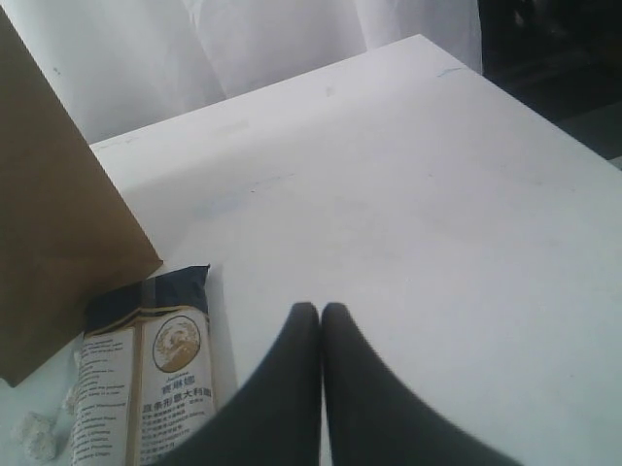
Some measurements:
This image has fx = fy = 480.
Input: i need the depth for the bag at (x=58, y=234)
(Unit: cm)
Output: 35.0 centimeters.
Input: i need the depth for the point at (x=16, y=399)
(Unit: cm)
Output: 33.0 centimeters.
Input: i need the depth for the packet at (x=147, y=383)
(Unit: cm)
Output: 28.8 centimeters.
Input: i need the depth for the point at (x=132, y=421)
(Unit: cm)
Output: 26.8 centimeters.
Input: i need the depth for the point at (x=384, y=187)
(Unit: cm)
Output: 42.5 centimeters.
